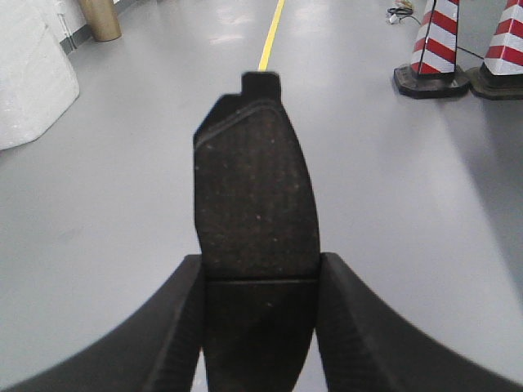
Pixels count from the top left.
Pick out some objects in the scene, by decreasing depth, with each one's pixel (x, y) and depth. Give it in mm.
brown cylinder: [100, 15], 3449 mm
white plastic bag: [38, 82], 2305 mm
red white striped post: [432, 72], 2195 mm
red white striped post: [500, 75], 2129 mm

